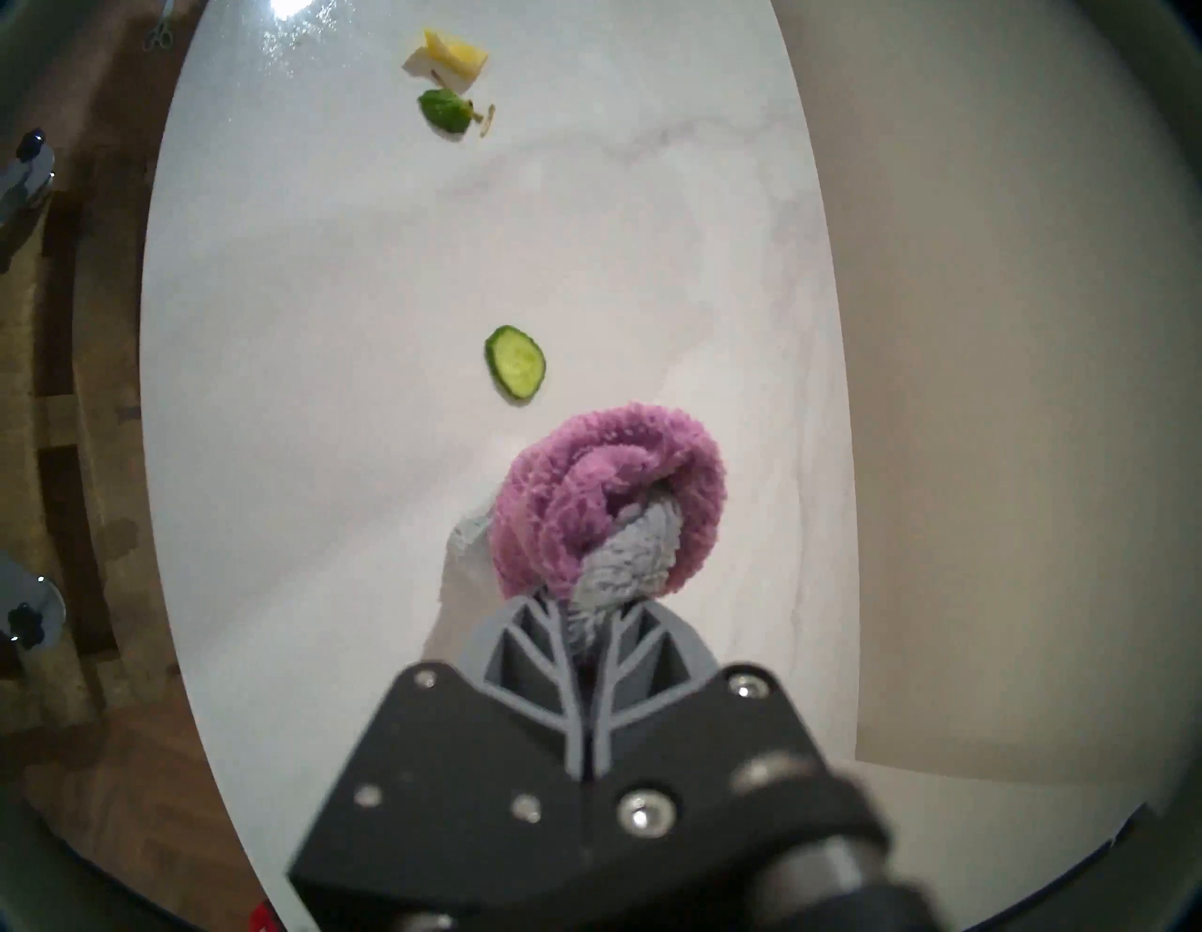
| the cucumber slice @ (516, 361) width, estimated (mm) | 31 |
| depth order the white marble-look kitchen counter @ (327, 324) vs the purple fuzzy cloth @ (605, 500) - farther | white marble-look kitchen counter |
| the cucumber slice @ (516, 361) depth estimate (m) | 0.191 |
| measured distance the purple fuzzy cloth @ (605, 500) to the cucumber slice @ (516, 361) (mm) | 108 |
